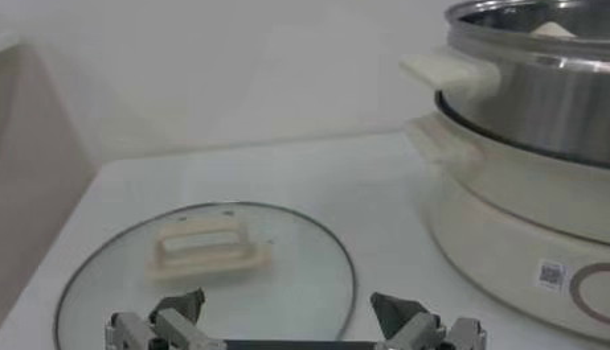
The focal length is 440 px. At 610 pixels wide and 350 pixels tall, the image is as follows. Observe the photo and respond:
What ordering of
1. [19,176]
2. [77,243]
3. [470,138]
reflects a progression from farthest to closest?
[19,176]
[77,243]
[470,138]

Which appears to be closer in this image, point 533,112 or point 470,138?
point 533,112

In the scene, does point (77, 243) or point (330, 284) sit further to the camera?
point (77, 243)

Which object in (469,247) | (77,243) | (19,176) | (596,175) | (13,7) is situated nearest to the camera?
(596,175)

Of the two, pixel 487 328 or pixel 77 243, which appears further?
pixel 77 243

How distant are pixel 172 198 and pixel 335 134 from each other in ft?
0.943

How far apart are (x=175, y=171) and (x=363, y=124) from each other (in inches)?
12.01

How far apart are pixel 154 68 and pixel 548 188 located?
1.752 ft

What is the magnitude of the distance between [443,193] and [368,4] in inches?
13.40

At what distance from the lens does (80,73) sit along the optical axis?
2.044ft

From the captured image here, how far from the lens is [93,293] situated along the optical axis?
0.403 m

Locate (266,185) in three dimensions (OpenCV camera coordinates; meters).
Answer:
(-0.052, 0.015, 0.582)

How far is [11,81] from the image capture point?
0.614 m

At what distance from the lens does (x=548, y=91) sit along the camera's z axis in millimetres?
280

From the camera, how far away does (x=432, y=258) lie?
43.6 centimetres

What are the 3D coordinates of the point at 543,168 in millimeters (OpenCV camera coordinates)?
(157, -4, 300)

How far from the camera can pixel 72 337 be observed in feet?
1.164

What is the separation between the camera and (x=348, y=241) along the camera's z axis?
1.530 feet

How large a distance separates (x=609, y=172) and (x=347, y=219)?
0.890ft

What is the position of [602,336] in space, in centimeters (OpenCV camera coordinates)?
(21.5, 11.7, 32.4)

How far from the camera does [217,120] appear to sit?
26.80 inches

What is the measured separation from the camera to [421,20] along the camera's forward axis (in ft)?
2.143

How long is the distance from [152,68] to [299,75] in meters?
0.218
